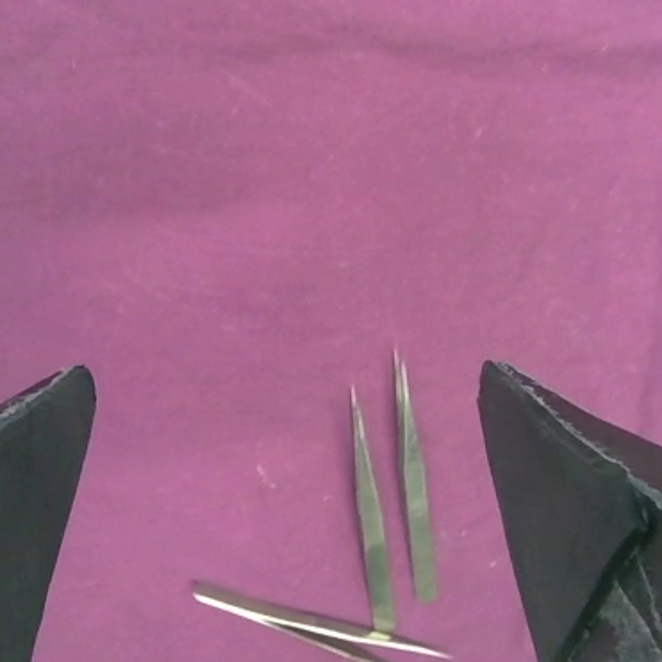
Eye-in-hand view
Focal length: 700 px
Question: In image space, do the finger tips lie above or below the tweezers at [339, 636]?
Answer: Above.

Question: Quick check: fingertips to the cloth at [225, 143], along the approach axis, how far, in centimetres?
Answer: 12.8

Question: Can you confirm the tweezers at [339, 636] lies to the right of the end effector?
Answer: Yes.

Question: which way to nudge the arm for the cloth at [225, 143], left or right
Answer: left

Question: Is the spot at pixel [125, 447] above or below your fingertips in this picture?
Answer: Below.

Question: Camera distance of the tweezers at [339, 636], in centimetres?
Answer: 32.6

